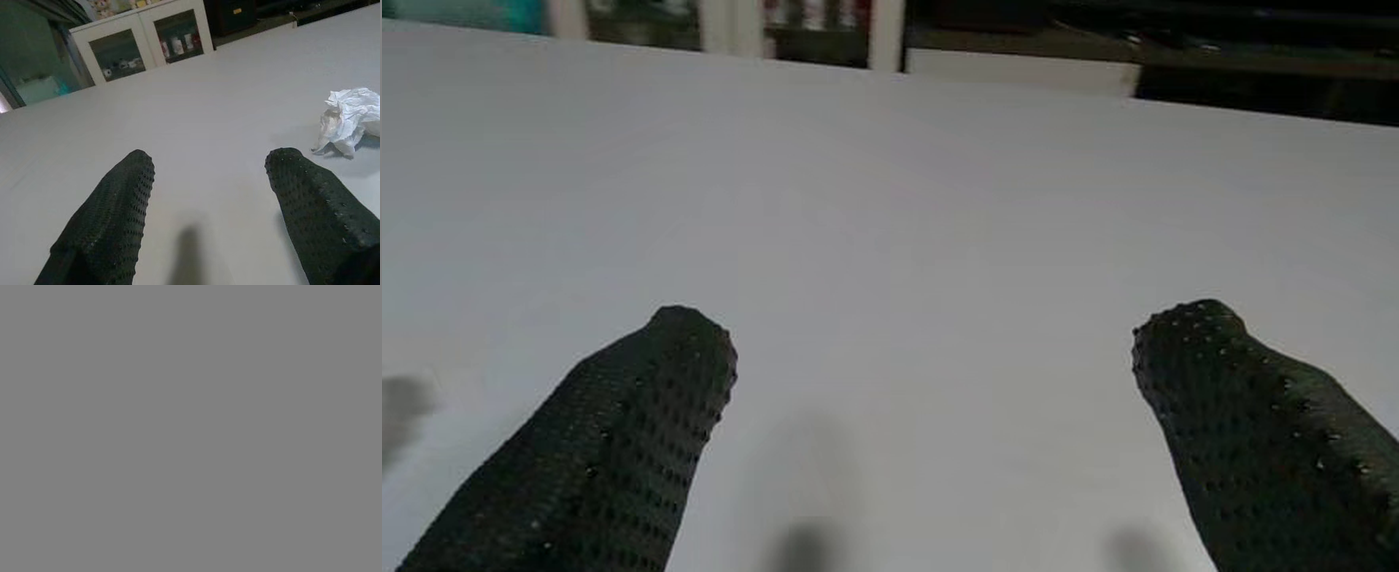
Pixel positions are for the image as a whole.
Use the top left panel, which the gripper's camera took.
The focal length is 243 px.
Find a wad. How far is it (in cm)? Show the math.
Pixel: (348, 119)
Edge pixels: (343, 154), (355, 89)
Size in pixels = sqrt((355 - 343)**2 + (154 - 89)**2) = 66 px
True size ~ 4.7 cm
Distance = focal length * true size / size in pixels = 243 * 4.7 / 66 = 17.3 cm
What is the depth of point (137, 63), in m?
1.157
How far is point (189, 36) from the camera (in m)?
1.184
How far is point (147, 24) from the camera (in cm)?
107.3
